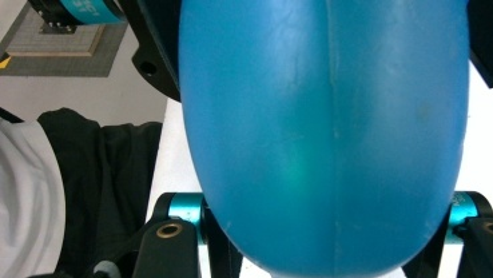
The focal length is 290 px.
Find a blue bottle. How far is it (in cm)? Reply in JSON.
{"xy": [325, 82], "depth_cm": 4.6}
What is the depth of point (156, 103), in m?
1.237
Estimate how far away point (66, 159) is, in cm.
34.3
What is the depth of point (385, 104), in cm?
4.8
